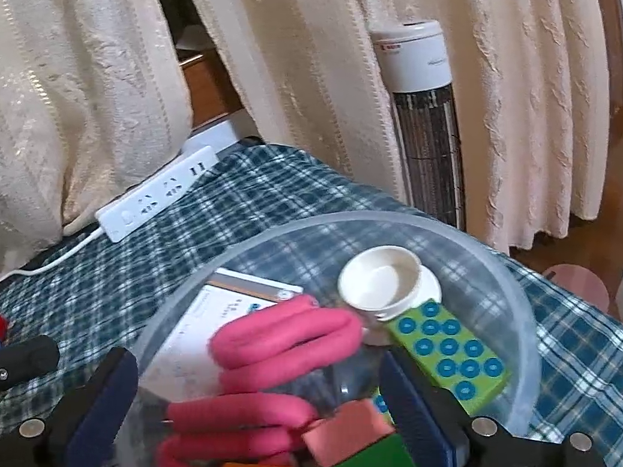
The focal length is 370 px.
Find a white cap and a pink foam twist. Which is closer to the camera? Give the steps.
White cap: pixel (385, 280), depth ≈ 21.7 cm
Pink foam twist: pixel (288, 340), depth ≈ 18.4 cm
Comparison: 18.4 < 21.7
Closer to the camera: pink foam twist
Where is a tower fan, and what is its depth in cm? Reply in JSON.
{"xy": [424, 117], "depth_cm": 52.0}
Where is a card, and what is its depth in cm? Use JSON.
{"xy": [198, 334], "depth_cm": 21.6}
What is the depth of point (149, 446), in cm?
16.8
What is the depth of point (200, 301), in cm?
23.5
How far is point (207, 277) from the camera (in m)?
0.259
